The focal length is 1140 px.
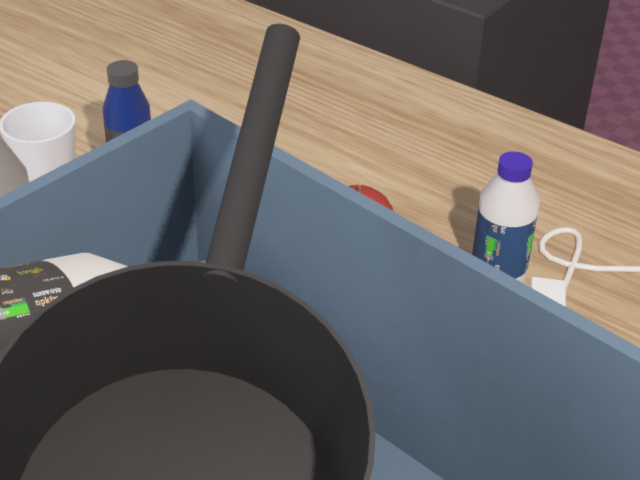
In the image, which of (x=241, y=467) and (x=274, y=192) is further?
(x=274, y=192)

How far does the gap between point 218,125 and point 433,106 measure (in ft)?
1.609

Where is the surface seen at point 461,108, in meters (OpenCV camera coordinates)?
(0.164, -0.152, 1.321)

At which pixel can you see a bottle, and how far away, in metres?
(508, 216), 1.016 metres

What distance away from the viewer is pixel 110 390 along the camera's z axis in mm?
701

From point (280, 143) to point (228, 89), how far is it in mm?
128

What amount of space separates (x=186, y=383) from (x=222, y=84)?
0.697 metres

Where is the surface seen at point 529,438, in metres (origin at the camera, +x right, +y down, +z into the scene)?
(0.147, 0.139, 0.799)

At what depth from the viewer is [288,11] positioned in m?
2.023

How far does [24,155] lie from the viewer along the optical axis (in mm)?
1082

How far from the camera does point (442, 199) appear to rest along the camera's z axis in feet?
3.883

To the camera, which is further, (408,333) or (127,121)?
(127,121)

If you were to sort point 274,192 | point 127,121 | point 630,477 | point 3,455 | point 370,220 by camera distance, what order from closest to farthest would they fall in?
point 3,455, point 630,477, point 370,220, point 274,192, point 127,121

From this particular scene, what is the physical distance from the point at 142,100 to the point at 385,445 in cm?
42.1

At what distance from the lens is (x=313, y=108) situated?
131.3 cm

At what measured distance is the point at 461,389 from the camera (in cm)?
82.7

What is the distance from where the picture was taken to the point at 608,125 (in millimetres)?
2623

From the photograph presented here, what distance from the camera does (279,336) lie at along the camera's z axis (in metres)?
0.656
